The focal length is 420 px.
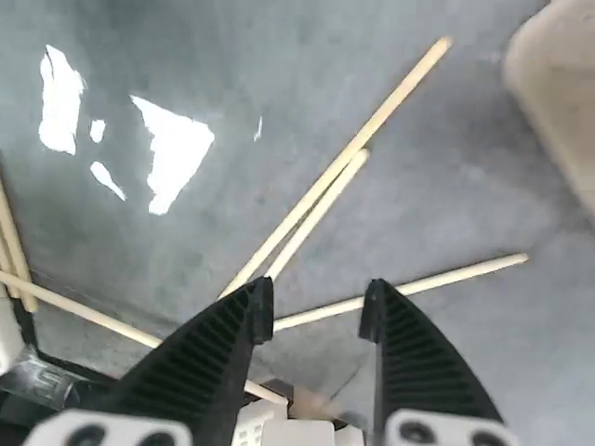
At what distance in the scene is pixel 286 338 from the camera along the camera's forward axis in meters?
0.246

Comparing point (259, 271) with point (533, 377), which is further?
point (533, 377)

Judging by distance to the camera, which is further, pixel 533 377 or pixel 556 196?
pixel 533 377

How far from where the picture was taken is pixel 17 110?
19.8 centimetres

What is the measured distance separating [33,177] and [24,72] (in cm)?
5.0

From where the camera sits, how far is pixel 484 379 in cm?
25.7

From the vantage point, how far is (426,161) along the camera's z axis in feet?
0.681

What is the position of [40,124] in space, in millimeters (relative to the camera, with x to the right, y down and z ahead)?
(-127, -48, 201)

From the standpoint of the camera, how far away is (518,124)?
20.1cm

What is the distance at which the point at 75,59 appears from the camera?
191 millimetres

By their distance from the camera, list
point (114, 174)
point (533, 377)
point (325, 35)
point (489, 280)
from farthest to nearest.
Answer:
point (533, 377) > point (489, 280) > point (114, 174) > point (325, 35)

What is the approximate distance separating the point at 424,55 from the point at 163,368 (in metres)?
0.169

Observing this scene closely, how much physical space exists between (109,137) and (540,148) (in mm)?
209

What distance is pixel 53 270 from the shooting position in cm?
22.9

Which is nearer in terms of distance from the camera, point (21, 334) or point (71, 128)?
point (71, 128)

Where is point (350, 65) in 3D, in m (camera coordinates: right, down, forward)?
(0.020, -0.072, 0.192)

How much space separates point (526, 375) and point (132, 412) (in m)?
0.250

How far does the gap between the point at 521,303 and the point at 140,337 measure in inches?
8.43

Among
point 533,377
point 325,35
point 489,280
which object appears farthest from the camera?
point 533,377

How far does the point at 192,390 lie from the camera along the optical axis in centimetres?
8.5

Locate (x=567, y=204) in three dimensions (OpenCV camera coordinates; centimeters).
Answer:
(13.4, -1.0, 21.6)

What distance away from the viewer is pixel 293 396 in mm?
262

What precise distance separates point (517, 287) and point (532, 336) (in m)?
0.036
